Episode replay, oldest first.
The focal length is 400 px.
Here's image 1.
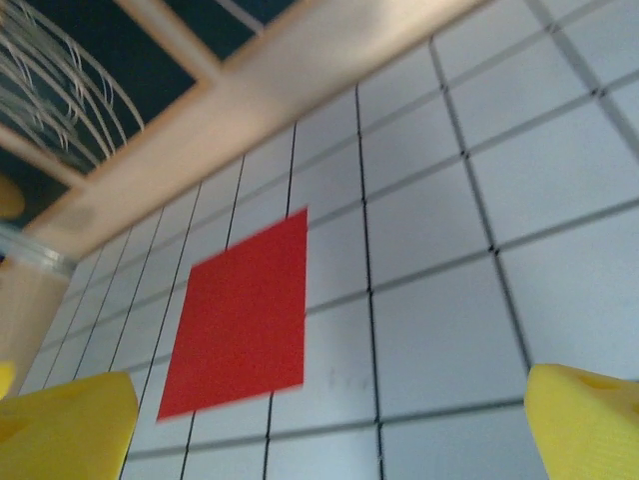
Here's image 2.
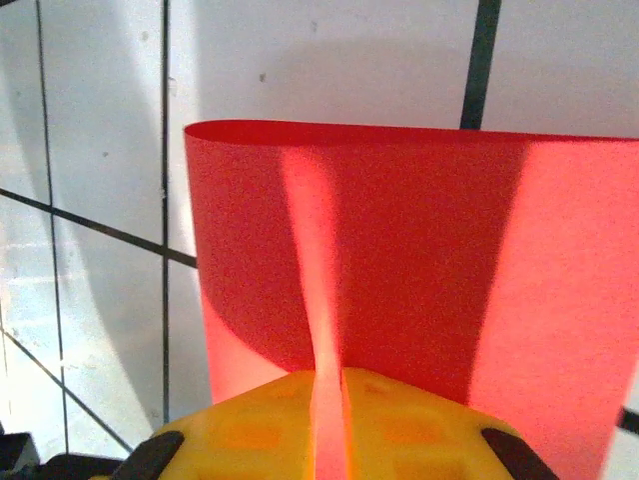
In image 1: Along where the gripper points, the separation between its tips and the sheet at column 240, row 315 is 26 cm.
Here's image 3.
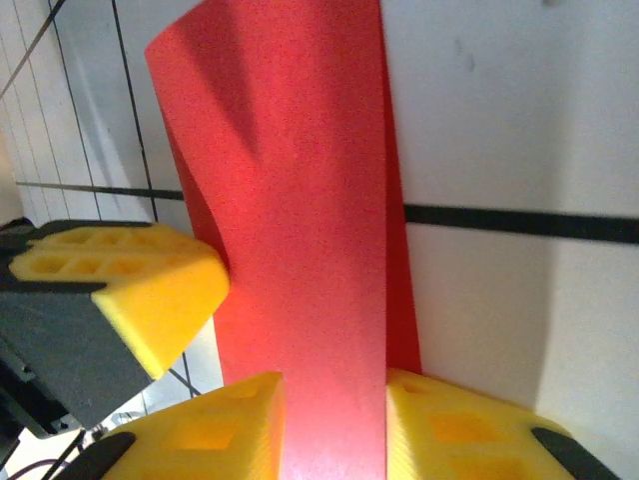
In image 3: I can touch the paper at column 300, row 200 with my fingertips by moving 1 cm to the left, 4 cm up and 3 cm forward.
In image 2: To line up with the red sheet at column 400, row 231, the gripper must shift right.
